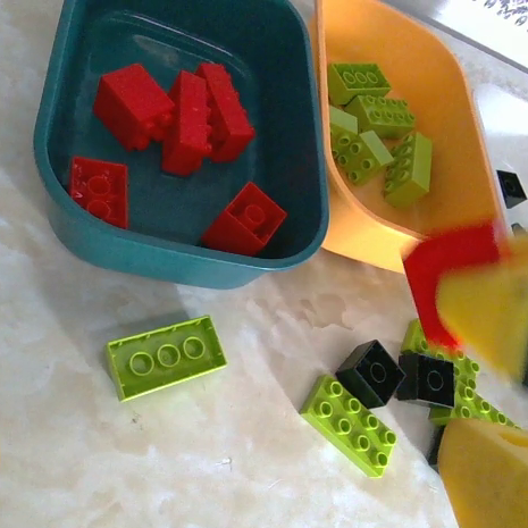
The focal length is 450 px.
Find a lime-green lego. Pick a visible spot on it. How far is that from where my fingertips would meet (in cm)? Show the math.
Where the fingertips would meet: pixel (217, 439), depth ≈ 9.4 cm
Lime-green lego: pixel (336, 413), depth ≈ 27.7 cm
Ahead = object depth - fingertip depth = 27.7 - 9.4 = 18.3 cm
Right of the fingertips ≈ 7.6 cm
Down from the fingertips ≈ 5.1 cm
Distance = √(ahead² + right² + down²) = √(18.3² + 7.6² + 5.1²) = 20.5 cm
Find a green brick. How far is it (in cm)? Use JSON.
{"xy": [409, 173], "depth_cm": 37.2}
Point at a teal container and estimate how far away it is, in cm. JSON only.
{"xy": [258, 36], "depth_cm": 35.3}
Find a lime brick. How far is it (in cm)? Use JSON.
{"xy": [386, 116], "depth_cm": 39.9}
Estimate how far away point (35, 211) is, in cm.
26.1
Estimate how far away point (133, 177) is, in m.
0.29
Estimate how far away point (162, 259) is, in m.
0.23
